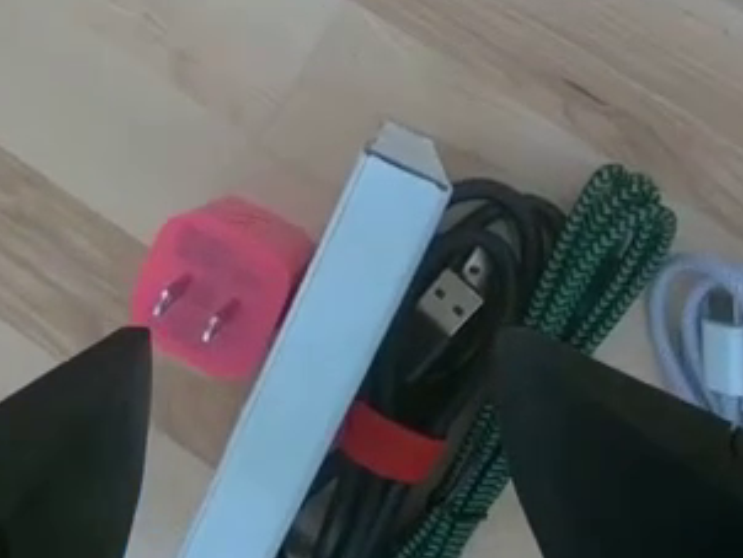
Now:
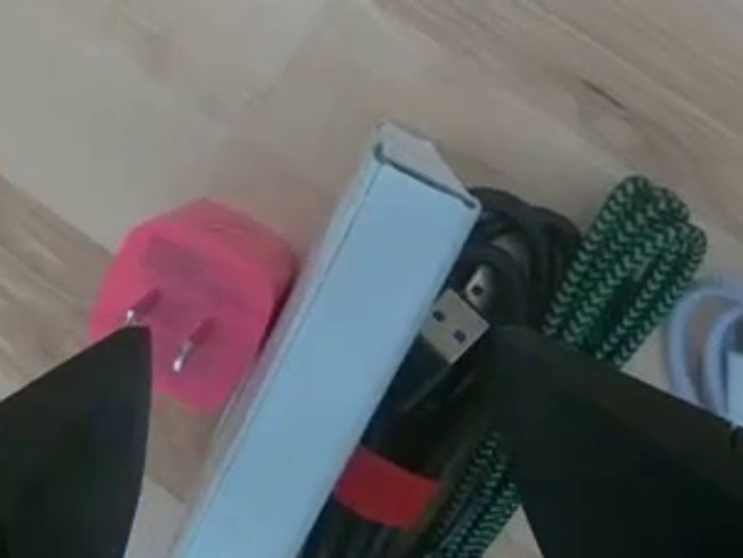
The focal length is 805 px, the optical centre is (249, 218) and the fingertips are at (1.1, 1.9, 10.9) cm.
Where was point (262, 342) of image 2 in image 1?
[280, 318]
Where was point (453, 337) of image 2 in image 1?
[452, 312]
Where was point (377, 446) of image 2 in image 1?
[386, 410]
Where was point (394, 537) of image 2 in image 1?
[406, 491]
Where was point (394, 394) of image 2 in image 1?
[400, 366]
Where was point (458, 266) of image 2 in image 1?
[455, 250]
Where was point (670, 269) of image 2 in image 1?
[645, 246]
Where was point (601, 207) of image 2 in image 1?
[581, 192]
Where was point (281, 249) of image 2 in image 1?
[298, 237]
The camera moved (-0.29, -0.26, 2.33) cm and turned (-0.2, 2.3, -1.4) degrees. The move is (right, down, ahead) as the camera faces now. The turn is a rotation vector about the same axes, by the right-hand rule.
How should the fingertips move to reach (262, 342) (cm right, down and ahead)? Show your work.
In image 1: (280, 318)
Lens distortion: small
Corrected for the turn = (280, 318) rotated by (0.2, -2.3, 1.4) degrees = (245, 315)
Disparity in y = 315 - 342 = -27 px
Pixels from centre = 315 - 218 = 97 px
Depth = (focal length · move down - pixels from centre · move ahead) / disparity = (805 · (-0.26) - 97 · 2.33) / (-27) = (-209.3 - 226.01) / (-27) = -435.31 / (-27) = 16.1 cm
Right of the camera = (x - centre x) · depth / focal length = (262 - 249) · 16.1 / 805 = 0.3 cm
Down from the camera = (y - centre y) · depth / focal length = (342 - 218) · 16.1 / 805 = 2.5 cm
From the fingertips = (right, down, depth) - fingertips = (0.3, 2.5, 16.1) - (1.1, 1.9, 10.9) = (-0.8, 0.6, 5.2) cm
Between the fingers? no
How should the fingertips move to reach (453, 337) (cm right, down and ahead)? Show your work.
In image 1: (452, 312)
Lens distortion: small
Corrected for the turn = (452, 312) rotated by (0.2, -2.3, 1.4) degrees = (416, 313)
Disparity in x = 416 - 453 = -37 px
Pixels from centre = 416 - 249 = 167 px
Depth = (focal length · move right - pixels from centre · move ahead) / disparity = (805 · (-0.29) - 167 · 2.33) / (-37) = (-233.45 - 389.11) / (-37) = -622.56 / (-37) = 16.8 cm
Right of the camera = (x - centre x) · depth / focal length = (453 - 249) · 16.8 / 805 = 4.3 cm
Down from the camera = (y - centre y) · depth / focal length = (337 - 218) · 16.8 / 805 = 2.5 cm
From the fingertips = (right, down, depth) - fingertips = (4.3, 2.5, 16.8) - (1.1, 1.9, 10.9) = (3.2, 0.6, 5.9) cm
Between the fingers? no
